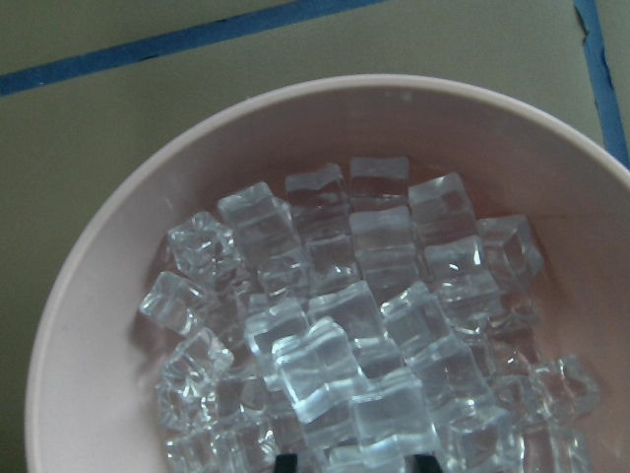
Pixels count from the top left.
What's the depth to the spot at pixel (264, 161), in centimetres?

15.9 cm.

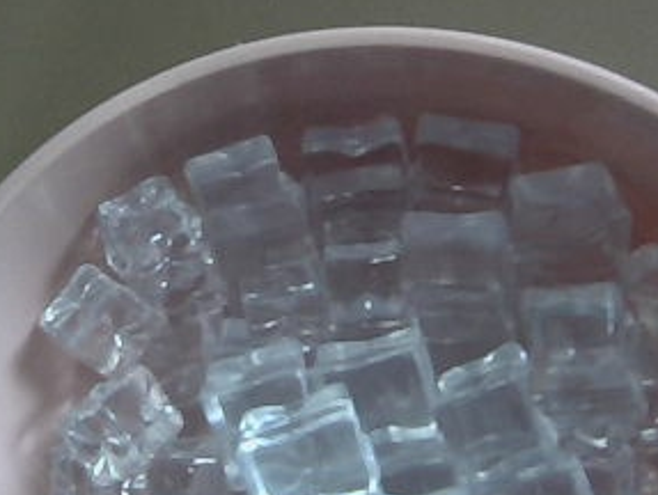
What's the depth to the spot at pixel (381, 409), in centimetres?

23.8 cm.

